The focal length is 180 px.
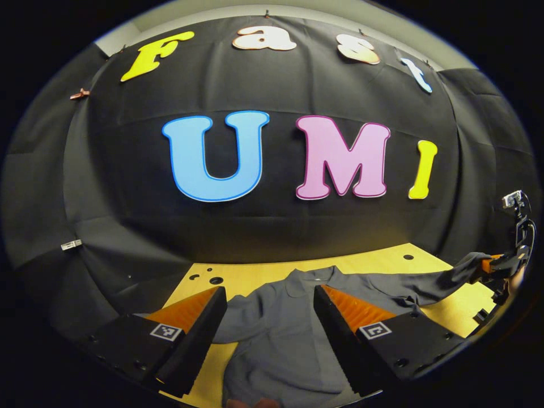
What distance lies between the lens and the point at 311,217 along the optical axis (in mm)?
632

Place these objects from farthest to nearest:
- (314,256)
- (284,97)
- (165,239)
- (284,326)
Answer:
(314,256) → (165,239) → (284,97) → (284,326)

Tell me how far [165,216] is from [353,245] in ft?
2.500

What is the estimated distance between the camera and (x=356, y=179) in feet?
1.897

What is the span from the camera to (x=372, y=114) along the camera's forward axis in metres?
0.497

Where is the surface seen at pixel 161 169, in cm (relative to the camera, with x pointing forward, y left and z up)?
(51.2, 36.5, 13.2)

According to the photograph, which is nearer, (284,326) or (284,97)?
(284,326)

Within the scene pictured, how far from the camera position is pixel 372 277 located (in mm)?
536

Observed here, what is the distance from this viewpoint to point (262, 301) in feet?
1.565

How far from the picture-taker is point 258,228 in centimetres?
63.8

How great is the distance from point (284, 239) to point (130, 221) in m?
0.624

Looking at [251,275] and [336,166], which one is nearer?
[336,166]

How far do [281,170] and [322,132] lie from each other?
188mm

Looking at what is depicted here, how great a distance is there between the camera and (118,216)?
534 mm

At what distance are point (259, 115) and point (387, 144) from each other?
0.465 metres

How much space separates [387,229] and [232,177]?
0.687 metres

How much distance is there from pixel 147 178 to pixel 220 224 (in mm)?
326

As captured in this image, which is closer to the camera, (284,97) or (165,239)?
(284,97)

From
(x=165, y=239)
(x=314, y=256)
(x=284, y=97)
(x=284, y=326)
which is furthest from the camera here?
(x=314, y=256)

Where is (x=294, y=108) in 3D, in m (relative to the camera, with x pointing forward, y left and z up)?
(0.491, -0.071, 0.338)

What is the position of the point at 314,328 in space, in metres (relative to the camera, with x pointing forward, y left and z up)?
(0.346, -0.111, -0.356)

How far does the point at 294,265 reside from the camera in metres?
0.702

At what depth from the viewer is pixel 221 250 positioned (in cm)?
67.0
